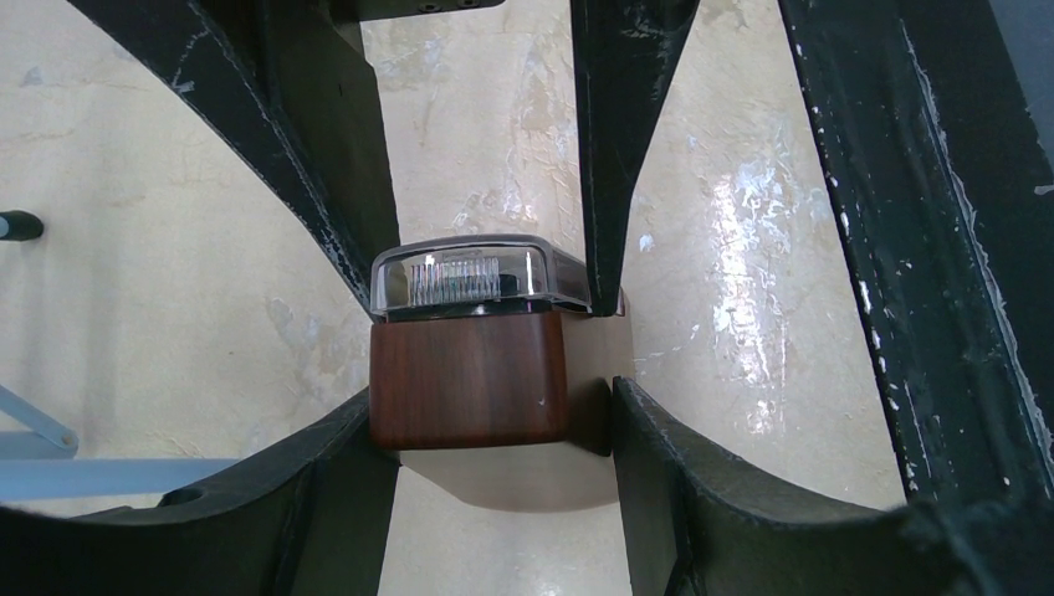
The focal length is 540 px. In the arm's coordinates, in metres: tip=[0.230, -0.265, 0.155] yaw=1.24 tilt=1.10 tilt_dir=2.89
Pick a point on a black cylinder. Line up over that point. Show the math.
Black cylinder: pixel (20, 226)
Going straight down, the gripper lands at: (506, 390)
Error right in the picture ≈ -0.337 m
Error up in the picture ≈ 0.116 m
Picture right, in the arm's axes = (cos(yaw), sin(yaw)) = (cos(1.24), sin(1.24)) = (0.325, 0.946)
Picture up, in the arm's axes = (-sin(yaw), cos(yaw)) = (-0.946, 0.325)
Move = error right · picture right + error up · picture up = -0.337 · (0.325, 0.946) + 0.116 · (-0.946, 0.325) = (-0.219, -0.281) m
Target = tip + move = (0.230, -0.265) + (-0.219, -0.281) = (0.011, -0.546) m
Length of the move = √((-0.219)² + (-0.281)²) = 0.356 m
Lined up before the move (within 0.02 m)? 0.356 ≥ 0.02, so no
